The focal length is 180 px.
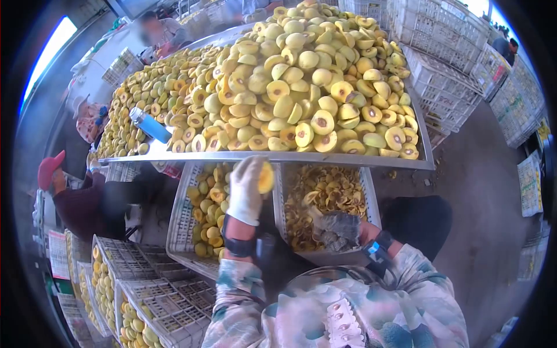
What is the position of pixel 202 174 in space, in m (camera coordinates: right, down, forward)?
(-0.415, -0.025, 0.842)

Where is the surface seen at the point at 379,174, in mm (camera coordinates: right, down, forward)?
(464, -23, 785)

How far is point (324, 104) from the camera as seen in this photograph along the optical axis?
43.2 cm

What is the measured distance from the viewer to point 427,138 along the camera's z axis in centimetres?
37.6

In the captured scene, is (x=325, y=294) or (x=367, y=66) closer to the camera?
(x=325, y=294)

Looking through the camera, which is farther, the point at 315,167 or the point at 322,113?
the point at 315,167

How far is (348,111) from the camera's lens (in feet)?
1.40

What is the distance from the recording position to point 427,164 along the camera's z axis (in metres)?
0.37

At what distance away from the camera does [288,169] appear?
76.6 centimetres

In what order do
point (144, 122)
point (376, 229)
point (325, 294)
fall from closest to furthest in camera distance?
1. point (325, 294)
2. point (376, 229)
3. point (144, 122)

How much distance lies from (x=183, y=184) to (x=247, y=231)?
57.8cm

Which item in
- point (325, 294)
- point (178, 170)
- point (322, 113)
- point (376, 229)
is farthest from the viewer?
point (178, 170)

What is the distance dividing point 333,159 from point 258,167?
198mm

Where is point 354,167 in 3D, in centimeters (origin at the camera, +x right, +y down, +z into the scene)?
(29.3, -4.9, 70.1)

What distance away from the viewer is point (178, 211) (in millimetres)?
709

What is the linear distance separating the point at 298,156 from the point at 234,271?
30.6cm

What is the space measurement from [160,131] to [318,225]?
75.5 cm

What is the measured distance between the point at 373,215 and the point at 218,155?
54.6 centimetres

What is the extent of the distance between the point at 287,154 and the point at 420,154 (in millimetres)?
400

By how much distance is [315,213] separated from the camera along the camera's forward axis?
1.225 ft

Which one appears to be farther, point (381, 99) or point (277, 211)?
point (277, 211)

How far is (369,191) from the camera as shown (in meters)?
0.58

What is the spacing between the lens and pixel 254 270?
1.115ft
